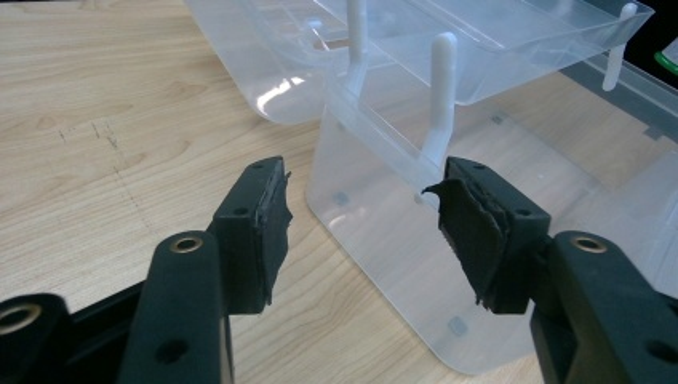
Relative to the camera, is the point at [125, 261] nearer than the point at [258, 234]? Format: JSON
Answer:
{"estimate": false}
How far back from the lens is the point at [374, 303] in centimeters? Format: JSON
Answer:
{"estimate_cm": 22.1}
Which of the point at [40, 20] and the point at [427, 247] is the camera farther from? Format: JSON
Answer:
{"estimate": "point at [40, 20]"}
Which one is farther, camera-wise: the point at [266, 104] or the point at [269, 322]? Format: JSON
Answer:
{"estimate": "point at [266, 104]"}
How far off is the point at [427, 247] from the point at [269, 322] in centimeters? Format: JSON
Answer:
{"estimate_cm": 12.7}
